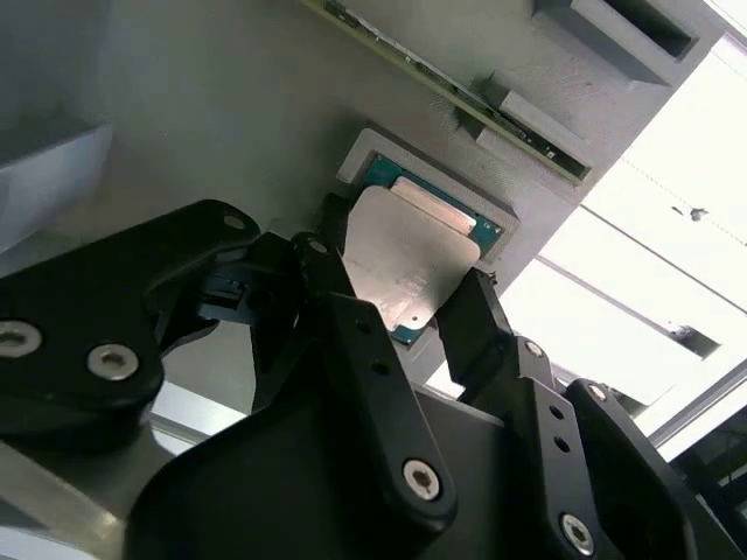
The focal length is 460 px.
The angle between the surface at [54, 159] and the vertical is 3°.
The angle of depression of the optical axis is 61°.
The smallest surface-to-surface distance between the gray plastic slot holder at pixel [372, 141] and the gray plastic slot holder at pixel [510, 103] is 0.021 m.
